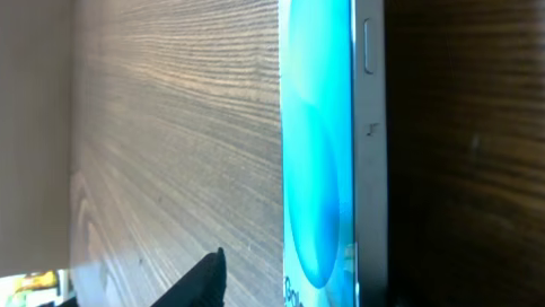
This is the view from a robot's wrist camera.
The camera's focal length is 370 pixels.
> depth of the point at [69, 183]
Report lengths in metres. Round it. Leave out the unit.
0.71
> How far back from the lens is the point at [75, 32] (metres)? Round it. Leave out the unit.
0.62
> What distance separates the point at [494, 147] from the camera (metres)? Round it. Leave out the unit.
0.08
> In this picture, how far from the camera is the point at [165, 156] (metres)? Round it. Leave out the unit.
0.27
> Which would the camera see as farther away: the point at [186, 173] or the point at [346, 149]?
point at [186, 173]
> I want to know how far the point at [195, 23] is from the camera. Report lengths in metres. Round it. Leave out the unit.
0.22
> For the log: distance between the point at [186, 173] and the point at [75, 32] (metres)? Round it. Leave out the unit.
0.52
